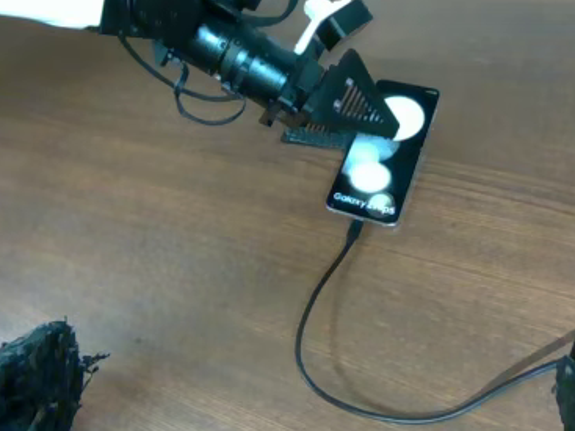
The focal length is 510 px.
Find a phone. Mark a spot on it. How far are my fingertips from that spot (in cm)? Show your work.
Where the fingertips would meet: at (325, 352), depth ~ 9.5 cm
Phone: at (373, 181), depth ~ 48.9 cm
Forward = object depth - fingertip depth = 48.9 - 9.5 = 39.4 cm
Right of the fingertips ~ 4.6 cm
Down from the fingertips ~ -2.1 cm
Straight-line distance = sqrt(forward**2 + right**2 + down**2) = sqrt(39.4**2 + 4.6**2 + (-2.1)**2) = 39.7 cm
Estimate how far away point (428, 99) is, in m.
0.536
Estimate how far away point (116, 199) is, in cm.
58.5
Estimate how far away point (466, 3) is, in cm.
61.3
